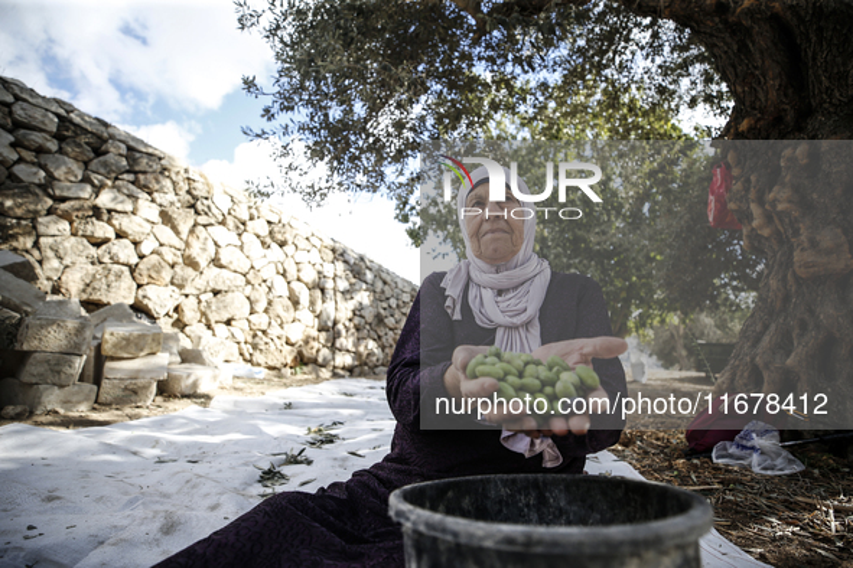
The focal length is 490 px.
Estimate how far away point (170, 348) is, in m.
5.72
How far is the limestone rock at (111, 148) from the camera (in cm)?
628.5
